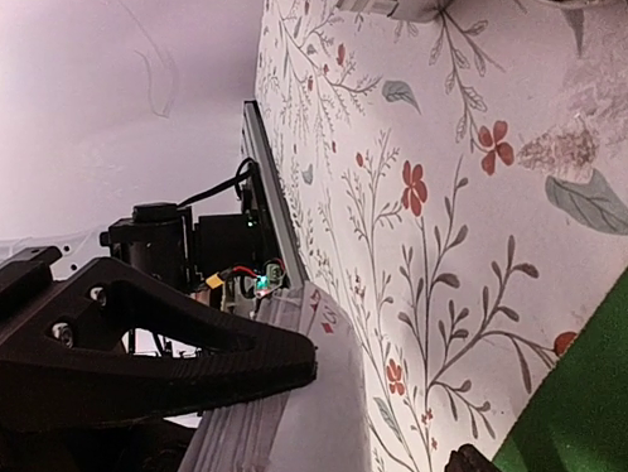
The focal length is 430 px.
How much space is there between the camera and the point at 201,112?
549mm

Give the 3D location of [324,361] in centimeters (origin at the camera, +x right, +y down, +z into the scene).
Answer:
(0.3, 3.2, 10.6)

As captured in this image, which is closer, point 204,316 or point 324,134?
point 204,316

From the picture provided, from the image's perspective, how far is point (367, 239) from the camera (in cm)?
19.1

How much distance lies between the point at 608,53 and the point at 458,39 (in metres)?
0.06

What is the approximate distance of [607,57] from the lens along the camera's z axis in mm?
67

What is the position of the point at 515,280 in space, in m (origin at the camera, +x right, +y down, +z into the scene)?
(0.051, 0.011, 0.100)

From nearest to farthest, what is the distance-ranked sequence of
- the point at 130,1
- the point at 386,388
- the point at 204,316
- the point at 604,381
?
the point at 604,381, the point at 204,316, the point at 386,388, the point at 130,1

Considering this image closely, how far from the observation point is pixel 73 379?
3.17 inches

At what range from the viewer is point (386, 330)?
175 millimetres

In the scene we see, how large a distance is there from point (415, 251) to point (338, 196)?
8.3cm

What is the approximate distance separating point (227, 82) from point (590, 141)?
1.689 feet

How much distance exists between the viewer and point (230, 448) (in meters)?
0.08

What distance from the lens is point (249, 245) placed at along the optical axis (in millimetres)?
400

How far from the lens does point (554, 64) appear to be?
8.1cm

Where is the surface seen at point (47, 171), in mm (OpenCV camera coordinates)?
(-392, -99, 546)

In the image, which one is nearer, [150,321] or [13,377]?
[13,377]

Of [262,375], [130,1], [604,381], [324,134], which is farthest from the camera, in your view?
[130,1]

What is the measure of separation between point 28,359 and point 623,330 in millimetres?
124

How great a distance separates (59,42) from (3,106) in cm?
12.7

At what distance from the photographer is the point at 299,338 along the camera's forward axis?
0.11 metres

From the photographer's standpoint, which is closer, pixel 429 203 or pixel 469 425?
pixel 469 425

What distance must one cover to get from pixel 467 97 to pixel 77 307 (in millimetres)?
124
